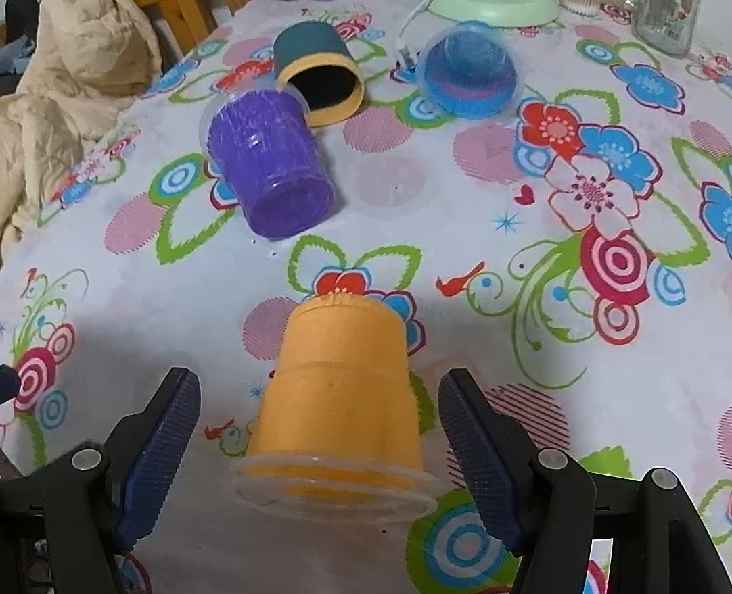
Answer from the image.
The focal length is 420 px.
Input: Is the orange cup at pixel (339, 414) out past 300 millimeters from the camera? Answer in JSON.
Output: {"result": false}
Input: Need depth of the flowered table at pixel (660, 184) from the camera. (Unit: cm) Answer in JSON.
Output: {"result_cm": 23.8}
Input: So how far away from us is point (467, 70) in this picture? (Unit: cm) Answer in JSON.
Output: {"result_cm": 31.1}
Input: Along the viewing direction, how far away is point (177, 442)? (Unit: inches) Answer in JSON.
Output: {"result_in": 3.6}
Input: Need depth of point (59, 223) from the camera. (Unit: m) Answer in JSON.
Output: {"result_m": 0.299}
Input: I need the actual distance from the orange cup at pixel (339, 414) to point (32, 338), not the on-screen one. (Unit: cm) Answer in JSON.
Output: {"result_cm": 26.0}
